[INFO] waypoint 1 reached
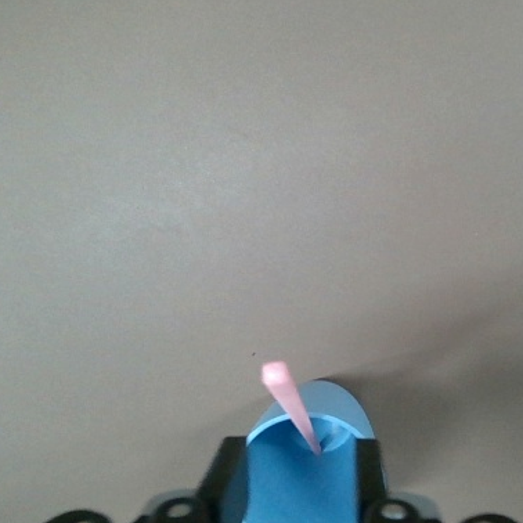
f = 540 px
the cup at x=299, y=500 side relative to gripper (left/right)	left
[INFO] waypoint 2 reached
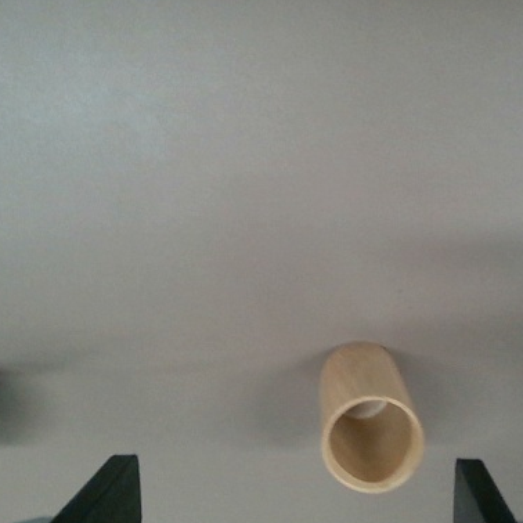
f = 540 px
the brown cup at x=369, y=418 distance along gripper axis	34.0cm
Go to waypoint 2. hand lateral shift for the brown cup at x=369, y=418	right by 4.5cm
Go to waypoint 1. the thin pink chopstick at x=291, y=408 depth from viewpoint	22.7cm
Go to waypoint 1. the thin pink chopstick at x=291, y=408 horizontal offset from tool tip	left by 0.9cm
